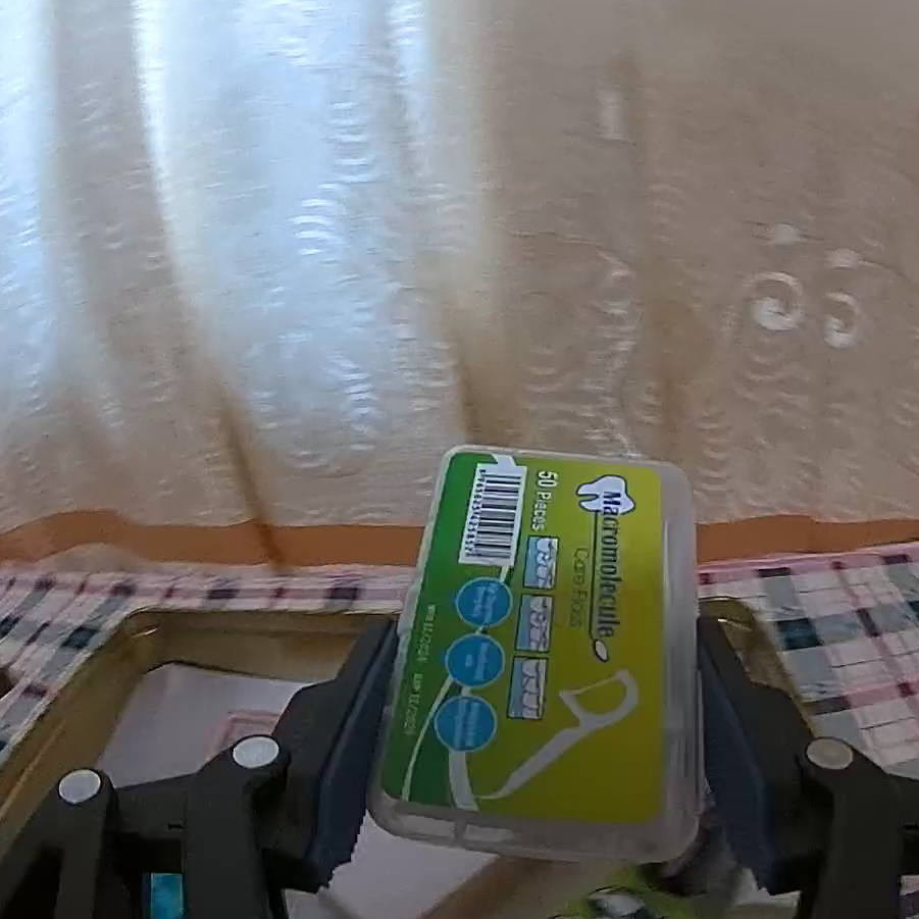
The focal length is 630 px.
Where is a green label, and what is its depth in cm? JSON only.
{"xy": [527, 693], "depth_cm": 9.4}
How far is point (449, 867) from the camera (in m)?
0.158
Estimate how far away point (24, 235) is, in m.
0.313
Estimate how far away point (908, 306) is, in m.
0.291
